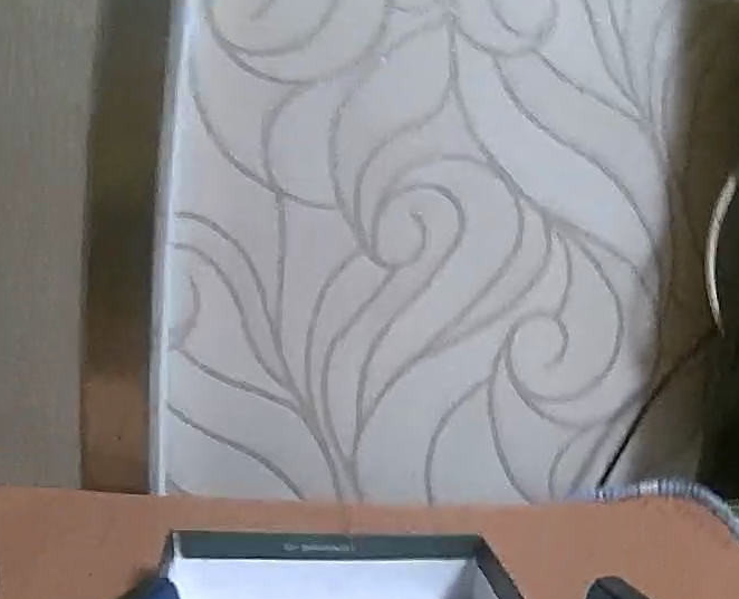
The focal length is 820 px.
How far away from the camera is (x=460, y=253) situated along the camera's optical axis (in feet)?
2.23

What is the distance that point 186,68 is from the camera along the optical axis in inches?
24.84

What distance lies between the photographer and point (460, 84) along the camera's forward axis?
65.8 cm

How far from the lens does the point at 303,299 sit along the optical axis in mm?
669

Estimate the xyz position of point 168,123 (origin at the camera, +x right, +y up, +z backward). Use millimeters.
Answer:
(-150, 134, -603)

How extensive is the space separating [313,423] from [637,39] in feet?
1.42

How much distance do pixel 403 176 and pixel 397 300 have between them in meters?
0.10

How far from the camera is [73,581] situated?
42.7cm

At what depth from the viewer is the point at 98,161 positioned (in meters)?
0.58

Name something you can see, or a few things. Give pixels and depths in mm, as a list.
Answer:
- box (505,595): 388 mm

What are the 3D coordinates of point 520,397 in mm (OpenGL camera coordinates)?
(130, -83, -702)

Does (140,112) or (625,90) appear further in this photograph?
(625,90)

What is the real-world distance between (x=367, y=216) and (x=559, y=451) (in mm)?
266

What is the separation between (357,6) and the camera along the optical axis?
0.64m

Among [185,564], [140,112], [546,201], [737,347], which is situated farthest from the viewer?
[546,201]

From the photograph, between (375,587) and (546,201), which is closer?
(375,587)

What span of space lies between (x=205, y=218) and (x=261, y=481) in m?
0.23

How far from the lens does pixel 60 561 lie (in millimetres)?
448
